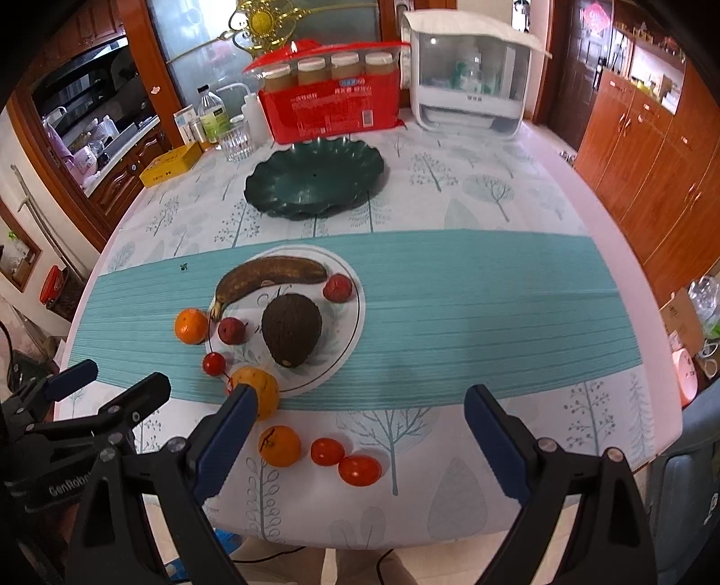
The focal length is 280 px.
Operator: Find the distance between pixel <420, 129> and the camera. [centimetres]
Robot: 51.9 cm
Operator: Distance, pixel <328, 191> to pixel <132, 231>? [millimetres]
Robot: 484 mm
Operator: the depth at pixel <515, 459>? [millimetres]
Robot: 67 mm
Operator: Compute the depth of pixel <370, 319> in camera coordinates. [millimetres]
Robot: 300 mm
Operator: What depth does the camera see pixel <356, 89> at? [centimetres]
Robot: 42.0 cm
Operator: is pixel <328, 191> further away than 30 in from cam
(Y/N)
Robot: N
